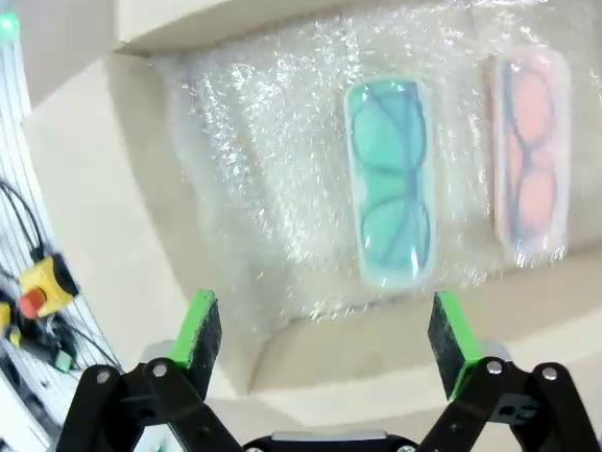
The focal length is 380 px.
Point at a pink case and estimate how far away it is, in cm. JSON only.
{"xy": [531, 170], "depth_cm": 25.6}
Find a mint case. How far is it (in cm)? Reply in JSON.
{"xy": [390, 182], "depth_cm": 25.8}
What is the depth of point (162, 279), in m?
0.21
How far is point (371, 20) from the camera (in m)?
0.24
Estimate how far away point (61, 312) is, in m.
0.54
